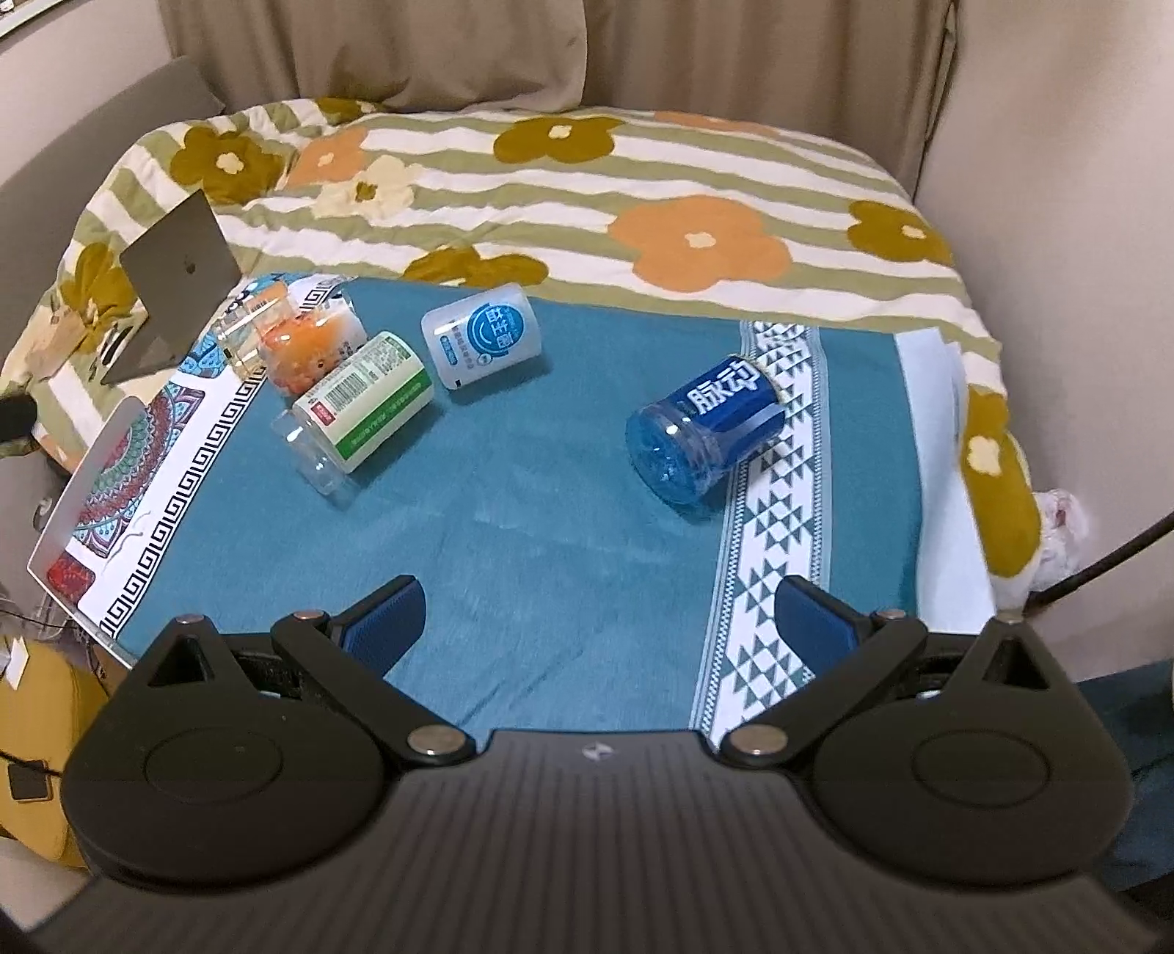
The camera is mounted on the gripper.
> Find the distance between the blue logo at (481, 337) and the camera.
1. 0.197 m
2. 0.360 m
2.
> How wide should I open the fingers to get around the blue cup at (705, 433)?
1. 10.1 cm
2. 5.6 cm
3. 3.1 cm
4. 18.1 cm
2.
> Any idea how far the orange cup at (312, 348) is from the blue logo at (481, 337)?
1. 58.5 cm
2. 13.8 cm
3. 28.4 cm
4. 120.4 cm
2.
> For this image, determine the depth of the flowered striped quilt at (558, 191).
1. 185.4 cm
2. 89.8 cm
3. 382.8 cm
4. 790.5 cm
2.
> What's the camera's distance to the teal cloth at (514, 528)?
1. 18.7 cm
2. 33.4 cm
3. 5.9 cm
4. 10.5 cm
2.
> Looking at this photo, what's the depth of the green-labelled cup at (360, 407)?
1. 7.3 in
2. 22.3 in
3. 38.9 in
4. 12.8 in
4.
